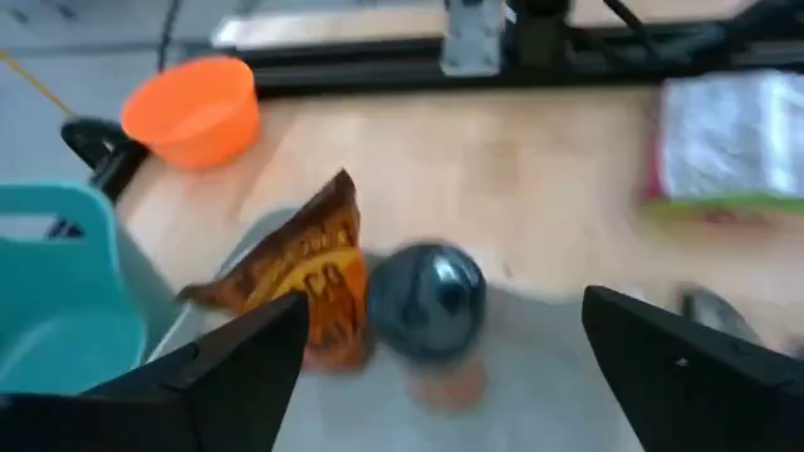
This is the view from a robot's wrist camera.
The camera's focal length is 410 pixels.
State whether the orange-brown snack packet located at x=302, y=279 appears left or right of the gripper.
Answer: Left.
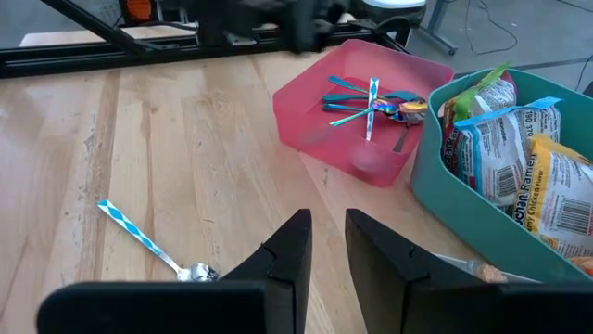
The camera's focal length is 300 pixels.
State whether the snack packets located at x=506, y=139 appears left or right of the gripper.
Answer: Right.
